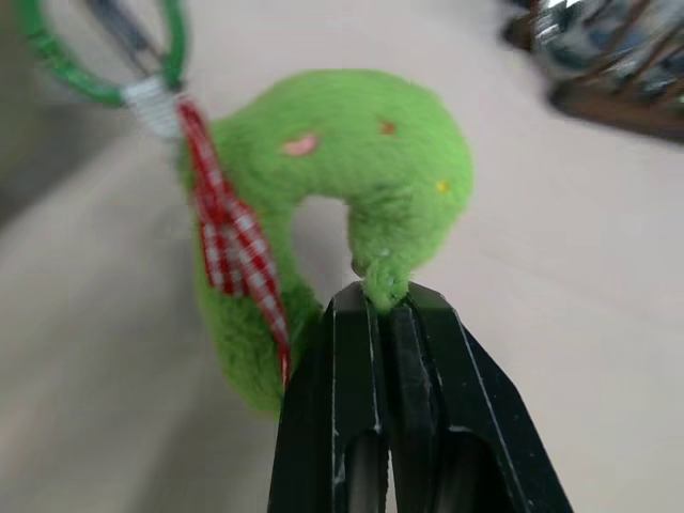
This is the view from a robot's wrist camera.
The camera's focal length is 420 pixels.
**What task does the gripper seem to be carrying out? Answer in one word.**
Grasping

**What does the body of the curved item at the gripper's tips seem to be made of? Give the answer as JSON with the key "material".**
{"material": "plush fabric"}

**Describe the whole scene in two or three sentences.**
A black gripper is closed on one end of a curved, fuzzy green plush keychain with a red and white checked ribbon and a green ring. The plush is over a plain, pale surface. Part of a brown and shiny object shows in the top right corner.

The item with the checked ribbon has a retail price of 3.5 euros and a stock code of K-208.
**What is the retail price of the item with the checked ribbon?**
Its retail price is 3.5 euros.

**How long would a straight line from the spot at pixel column 331, row 387 to the red checked ribbon at column 230, row 251 be? Reply in plain English.**
The red checked ribbon at column 230, row 251 lies at a distance from the spot at pixel column 331, row 387 of about 0.034 m.

**Estimate the true distance between the spot at pixel column 483, row 384 and the green plush keychain at column 342, row 192. Reply in plain English.**
The distance of the spot at pixel column 483, row 384 from the green plush keychain at column 342, row 192 is about 0.043 m.

